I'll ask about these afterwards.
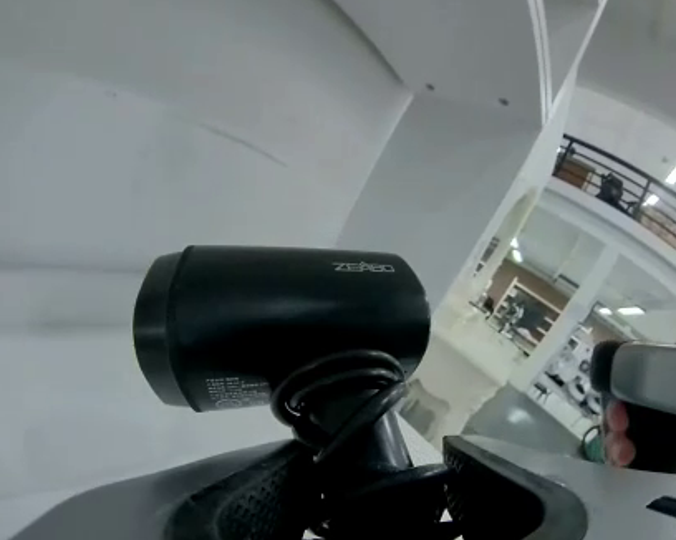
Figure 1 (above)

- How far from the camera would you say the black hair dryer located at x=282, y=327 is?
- Depth: 9.8 centimetres.
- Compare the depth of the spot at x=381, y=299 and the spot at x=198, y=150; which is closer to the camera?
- The spot at x=381, y=299 is closest.
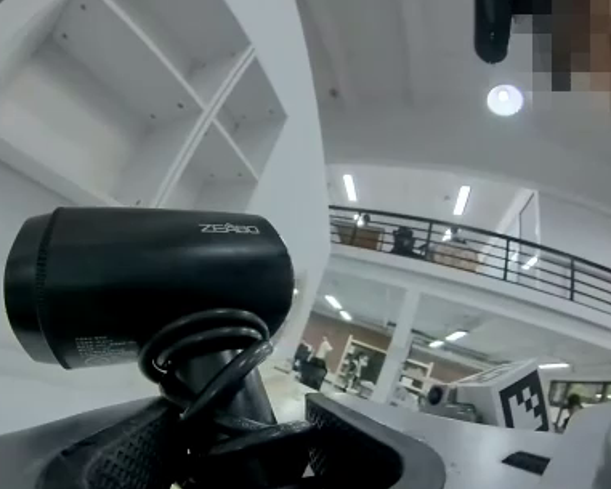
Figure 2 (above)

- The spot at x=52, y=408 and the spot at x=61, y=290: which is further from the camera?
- Probably the spot at x=52, y=408.
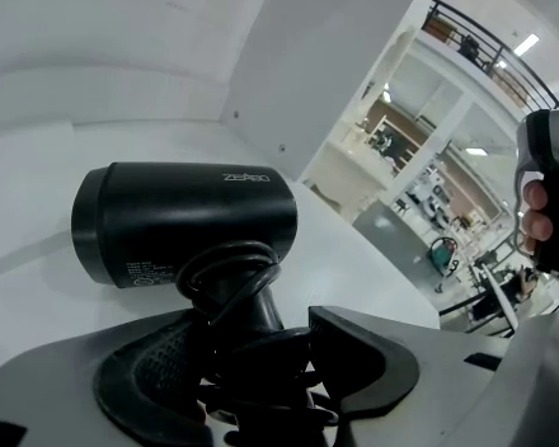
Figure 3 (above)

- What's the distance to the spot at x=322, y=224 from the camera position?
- Close to 29.7 centimetres.
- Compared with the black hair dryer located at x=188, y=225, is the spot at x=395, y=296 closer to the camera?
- No.
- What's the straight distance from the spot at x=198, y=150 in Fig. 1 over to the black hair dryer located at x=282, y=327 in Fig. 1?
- Estimated: 29.4 centimetres.
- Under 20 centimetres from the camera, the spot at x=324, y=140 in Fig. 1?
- No.
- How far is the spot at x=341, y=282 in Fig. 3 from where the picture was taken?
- Somewhere near 23.2 centimetres.
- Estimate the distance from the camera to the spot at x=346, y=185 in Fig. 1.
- I'd say 45.6 centimetres.
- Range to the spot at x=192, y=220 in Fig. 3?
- Roughly 9.3 centimetres.
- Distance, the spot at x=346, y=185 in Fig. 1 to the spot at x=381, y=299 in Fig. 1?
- Just about 38.6 centimetres.
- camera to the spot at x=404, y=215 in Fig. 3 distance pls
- About 355.4 centimetres from the camera.
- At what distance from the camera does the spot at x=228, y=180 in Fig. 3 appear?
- Maybe 10.4 centimetres.
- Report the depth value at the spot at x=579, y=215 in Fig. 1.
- It's about 255.8 centimetres away.
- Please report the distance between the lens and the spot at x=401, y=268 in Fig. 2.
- About 399.4 centimetres.
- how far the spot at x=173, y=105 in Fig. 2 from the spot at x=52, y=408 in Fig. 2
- It comes to 89.8 centimetres.
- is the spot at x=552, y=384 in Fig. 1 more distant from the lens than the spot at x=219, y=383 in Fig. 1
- Yes.
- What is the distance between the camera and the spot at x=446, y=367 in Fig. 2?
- That's 384.0 centimetres.
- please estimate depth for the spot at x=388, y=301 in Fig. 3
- 25.1 centimetres or so.
